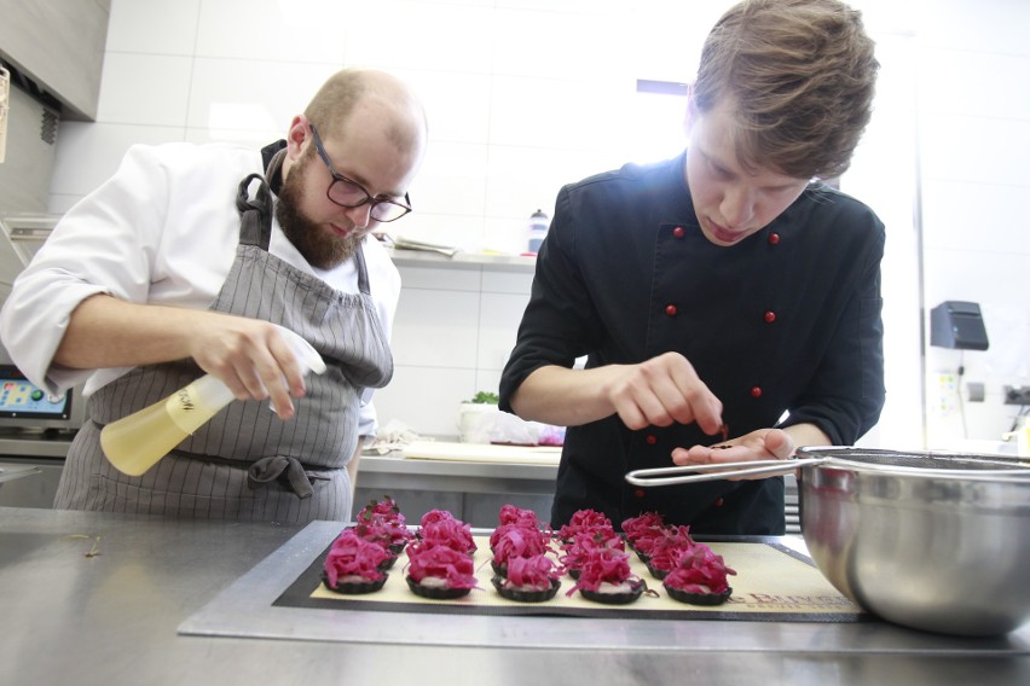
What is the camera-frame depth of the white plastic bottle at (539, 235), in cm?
301.6
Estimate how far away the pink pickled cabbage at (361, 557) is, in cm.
81.8
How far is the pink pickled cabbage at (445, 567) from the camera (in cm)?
82.6
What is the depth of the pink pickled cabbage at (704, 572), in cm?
84.6
